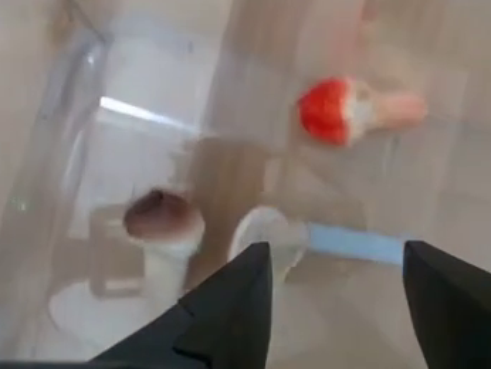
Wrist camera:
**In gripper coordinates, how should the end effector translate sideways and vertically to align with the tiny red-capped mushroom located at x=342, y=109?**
6mm right, 28mm up.

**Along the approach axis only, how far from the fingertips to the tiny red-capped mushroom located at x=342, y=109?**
Approx. 51mm.

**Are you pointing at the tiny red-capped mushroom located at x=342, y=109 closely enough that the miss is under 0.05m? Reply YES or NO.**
YES.

